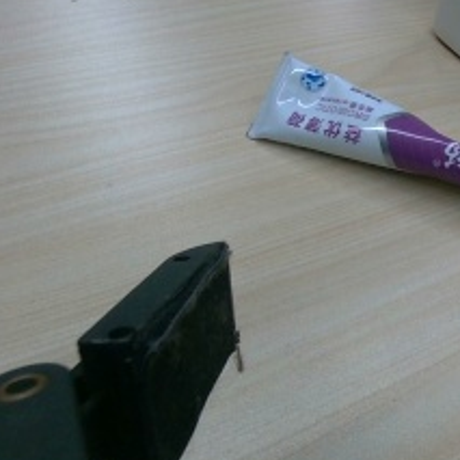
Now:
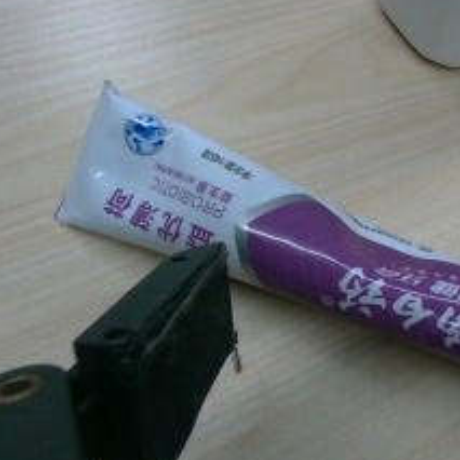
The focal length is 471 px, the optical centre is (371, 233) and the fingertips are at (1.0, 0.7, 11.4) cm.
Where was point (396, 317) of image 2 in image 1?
out of view
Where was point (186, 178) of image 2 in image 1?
[342, 101]
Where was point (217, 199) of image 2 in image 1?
[363, 110]
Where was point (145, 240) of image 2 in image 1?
[313, 141]
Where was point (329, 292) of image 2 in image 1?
[438, 157]
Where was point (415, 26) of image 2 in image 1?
out of view
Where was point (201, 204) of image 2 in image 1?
[354, 113]
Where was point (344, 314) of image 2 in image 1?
[447, 171]
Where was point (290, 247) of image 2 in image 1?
[412, 135]
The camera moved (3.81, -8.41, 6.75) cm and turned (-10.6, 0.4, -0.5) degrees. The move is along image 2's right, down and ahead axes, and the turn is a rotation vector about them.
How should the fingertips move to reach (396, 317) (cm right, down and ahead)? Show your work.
Same point in image 1: out of view, so can't triangulate
Estimated depth ≈ 12.2 cm
Right of the camera = (x − centre x) × depth / focal length = (396 − 371) × 12.2 / 471 = 0.6 cm
Down from the camera = (y − centre y) × depth / focal length = (317 − 233) × 12.2 / 471 = 2.2 cm
From the fingertips = (right, down, depth) − fingertips = (0.6, 2.2, 12.2) − (1.0, 0.7, 11.4) = (-0.4, 1.5, 0.8) cm
Would closing now pinch that exact spot? maybe
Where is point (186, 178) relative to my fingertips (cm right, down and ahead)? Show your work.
Same point in image 1: (342, 101)
Lens distortion: small
Without the rotation = (342, 101) rotated by (10.6, -0.4, 0.5) degrees = (338, 0)
Parallax in y = 0 − 178 = -178 px
Pixels from centre = 0 − 233 = -233 px
Depth = (focal length × move down − pixels from centre × move ahead) / parallax = (471 × (-8.41) − (-233) × 6.75) / (-178) = (-3961.11 − (-1572.75)) / (-178) = -2388.36 / (-178) = 13.4 cm
Right of the camera = (x − centre x) × depth / focal length = (186 − 371) × 13.4 / 471 = -5.3 cm
Down from the camera = (y − centre y) × depth / focal length = (178 − 233) × 13.4 / 471 = -1.6 cm
From the fingertips = (right, down, depth) − fingertips = (-5.3, -1.6, 13.4) − (1.0, 0.7, 11.4) = (-6.3, -2.3, 2.0) cm
Would closing now pinch that exact spot? no
